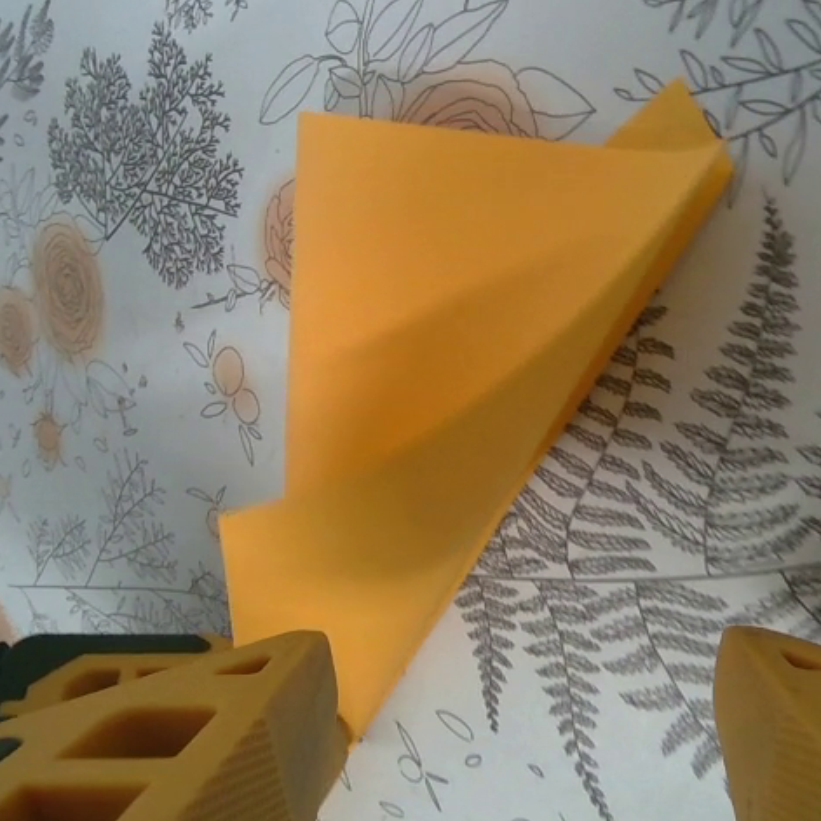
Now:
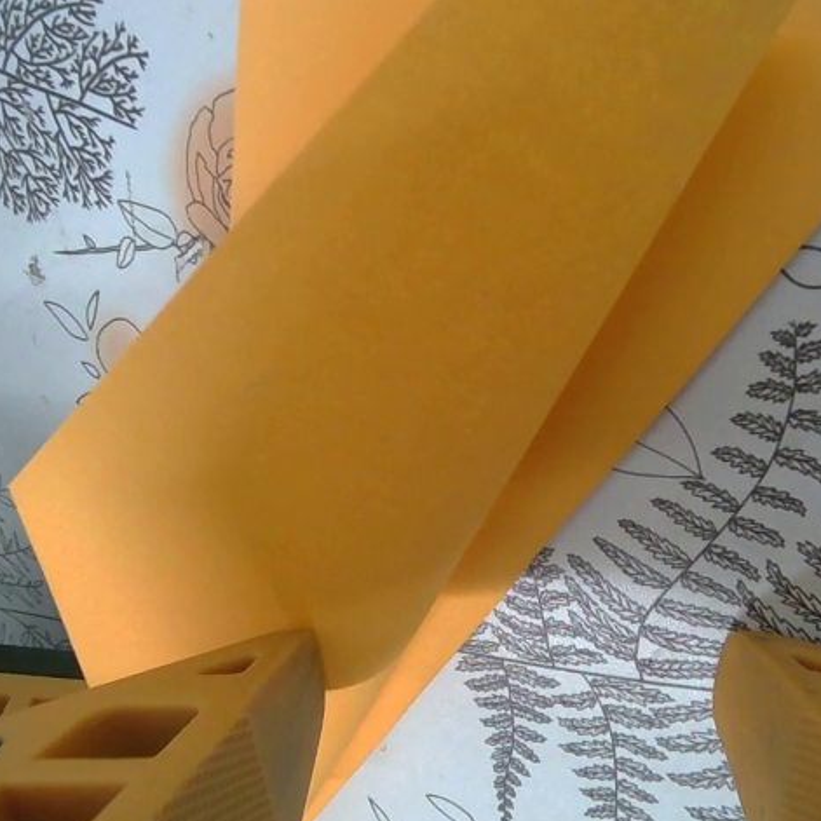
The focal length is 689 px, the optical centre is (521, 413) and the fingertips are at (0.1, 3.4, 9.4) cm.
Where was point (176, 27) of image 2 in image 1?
[259, 148]
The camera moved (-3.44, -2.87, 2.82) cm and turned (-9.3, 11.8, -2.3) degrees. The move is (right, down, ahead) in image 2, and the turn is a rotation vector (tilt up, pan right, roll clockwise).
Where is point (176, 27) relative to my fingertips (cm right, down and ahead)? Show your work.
In image 1: (259, 148)
Lens distortion: small
Without the rotation = (259, 148) rotated by (9.3, -11.8, 2.3) degrees = (62, -47)
Shift in x = 62 − 176 = -114 px
Pixels from centre = 62 − 521 = -459 px
Depth = (focal length × move right − pixels from centre × move ahead) / shift = (689 × (-3.44) − (-459) × 2.82) / (-114) = (-2370.16 − (-1294.38)) / (-114) = -1075.78 / (-114) = 9.4 cm
Right of the camera = (x − centre x) × depth / focal length = (176 − 521) × 9.4 / 689 = -4.7 cm
Down from the camera = (y − centre y) × depth / focal length = (27 − 413) × 9.4 / 689 = -5.3 cm
From the fingertips = (right, down, depth) − fingertips = (-4.7, -5.3, 9.4) − (0.1, 3.4, 9.4) = (-4.8, -8.7, 0.0) cm
Would the fingertips close on that exact spot? no
